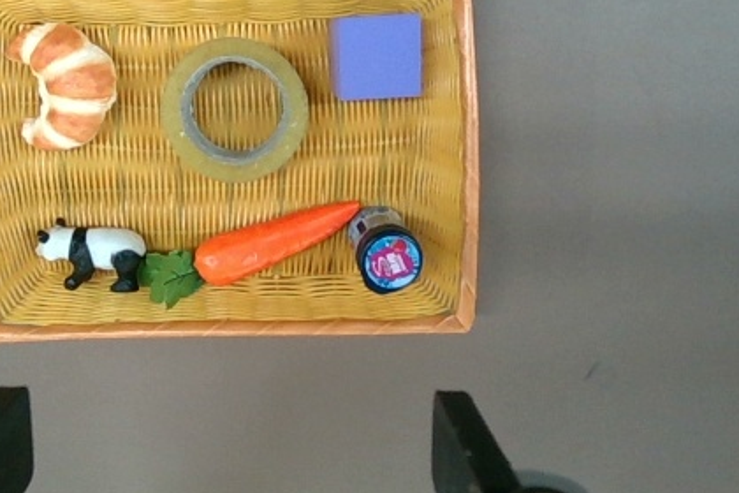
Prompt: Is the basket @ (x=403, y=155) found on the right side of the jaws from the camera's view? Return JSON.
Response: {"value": true}

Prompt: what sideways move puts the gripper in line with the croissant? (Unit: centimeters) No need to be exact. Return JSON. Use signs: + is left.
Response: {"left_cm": 14}

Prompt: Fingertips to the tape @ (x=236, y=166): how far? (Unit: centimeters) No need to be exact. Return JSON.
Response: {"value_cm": 37}

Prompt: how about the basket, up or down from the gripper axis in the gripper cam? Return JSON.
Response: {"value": "up"}

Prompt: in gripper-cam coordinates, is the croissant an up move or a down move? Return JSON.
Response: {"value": "up"}

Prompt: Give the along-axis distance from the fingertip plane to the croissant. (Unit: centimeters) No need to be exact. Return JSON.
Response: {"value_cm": 36}

